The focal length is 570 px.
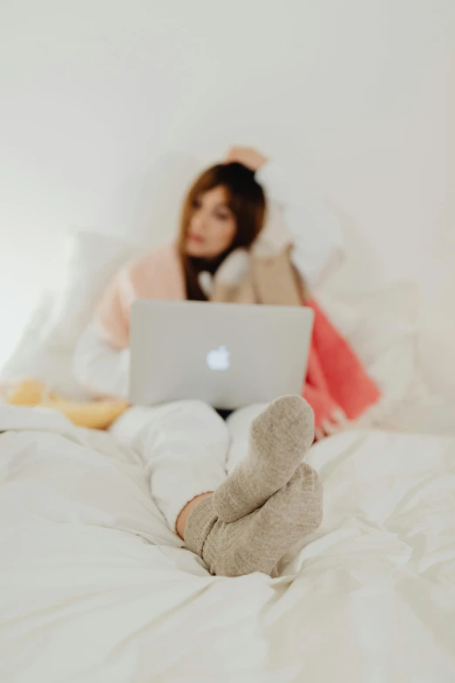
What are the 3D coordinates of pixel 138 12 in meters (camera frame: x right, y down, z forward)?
(-0.33, -1.22, 2.10)

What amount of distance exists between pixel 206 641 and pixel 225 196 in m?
1.57

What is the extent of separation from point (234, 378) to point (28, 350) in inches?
32.7

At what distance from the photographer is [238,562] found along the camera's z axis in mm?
707

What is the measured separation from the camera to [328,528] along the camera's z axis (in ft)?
2.76

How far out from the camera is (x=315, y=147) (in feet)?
7.57

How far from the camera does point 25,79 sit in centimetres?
207

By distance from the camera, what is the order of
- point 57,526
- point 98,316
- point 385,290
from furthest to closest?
point 385,290 → point 98,316 → point 57,526

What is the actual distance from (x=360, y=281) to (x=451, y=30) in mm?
1024

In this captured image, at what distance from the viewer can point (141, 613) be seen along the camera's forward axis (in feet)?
1.83

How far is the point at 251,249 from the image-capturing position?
198 centimetres

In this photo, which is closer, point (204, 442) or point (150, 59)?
point (204, 442)

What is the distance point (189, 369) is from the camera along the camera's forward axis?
4.26 feet

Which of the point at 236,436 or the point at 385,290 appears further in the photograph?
the point at 385,290

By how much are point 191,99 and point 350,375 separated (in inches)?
49.4

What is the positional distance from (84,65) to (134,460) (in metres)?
1.64

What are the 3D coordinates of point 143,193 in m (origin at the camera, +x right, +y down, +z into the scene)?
(-0.33, -0.59, 2.25)

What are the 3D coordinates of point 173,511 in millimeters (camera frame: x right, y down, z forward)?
(-83, 263, 875)

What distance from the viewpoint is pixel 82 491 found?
831 millimetres

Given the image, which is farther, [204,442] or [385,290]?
[385,290]

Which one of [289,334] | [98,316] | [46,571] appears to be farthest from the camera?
[98,316]

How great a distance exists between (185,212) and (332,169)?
2.42 ft

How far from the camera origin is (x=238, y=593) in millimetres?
616
